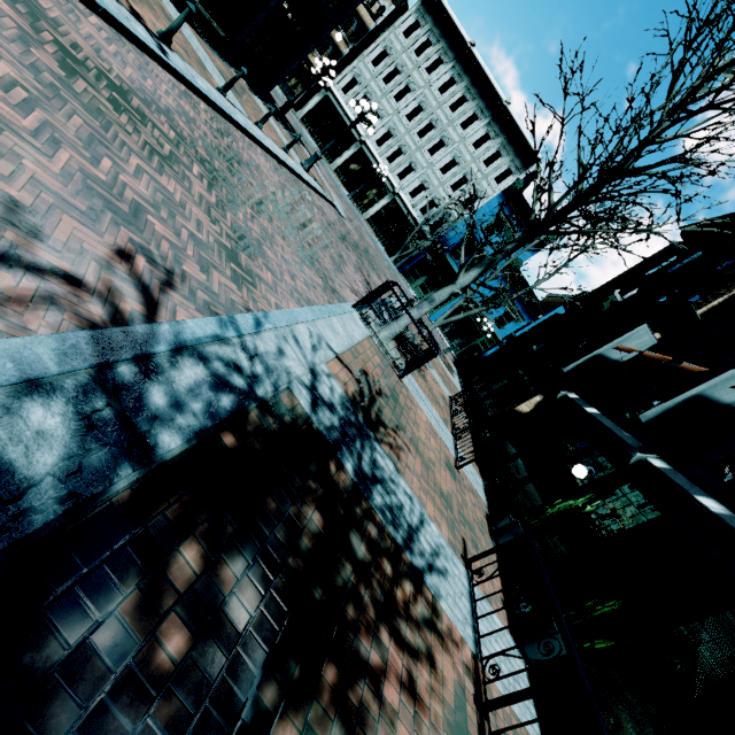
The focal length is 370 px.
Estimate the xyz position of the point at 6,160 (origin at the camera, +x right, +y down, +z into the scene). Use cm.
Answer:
(-250, -143, 254)

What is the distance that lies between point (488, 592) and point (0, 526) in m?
6.10

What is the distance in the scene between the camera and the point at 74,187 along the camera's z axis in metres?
2.97

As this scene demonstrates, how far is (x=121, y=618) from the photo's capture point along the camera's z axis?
61.6 inches

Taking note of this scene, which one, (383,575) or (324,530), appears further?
(383,575)

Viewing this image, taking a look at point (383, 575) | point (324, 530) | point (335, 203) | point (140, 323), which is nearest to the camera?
point (140, 323)

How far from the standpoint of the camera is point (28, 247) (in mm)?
2303

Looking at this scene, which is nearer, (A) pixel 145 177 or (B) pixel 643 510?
(A) pixel 145 177

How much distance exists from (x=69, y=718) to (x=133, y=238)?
3.26m

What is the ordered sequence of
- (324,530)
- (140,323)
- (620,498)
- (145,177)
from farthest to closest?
(620,498), (145,177), (324,530), (140,323)

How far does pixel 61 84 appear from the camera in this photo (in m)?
3.65

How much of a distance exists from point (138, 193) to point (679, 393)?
12452 mm

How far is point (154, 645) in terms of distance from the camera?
160cm

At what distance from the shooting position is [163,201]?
13.4 feet

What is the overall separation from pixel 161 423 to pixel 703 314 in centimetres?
1563

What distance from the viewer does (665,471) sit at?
730 centimetres

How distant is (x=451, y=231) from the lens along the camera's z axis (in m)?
30.1

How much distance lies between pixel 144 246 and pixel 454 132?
32.5 metres

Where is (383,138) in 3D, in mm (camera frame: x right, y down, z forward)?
(1280, -18917, 30344)

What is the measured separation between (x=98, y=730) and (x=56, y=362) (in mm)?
1580

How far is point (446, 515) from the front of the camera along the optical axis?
19.6 ft

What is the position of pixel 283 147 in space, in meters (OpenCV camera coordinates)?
(-2.99, -7.80, 13.04)
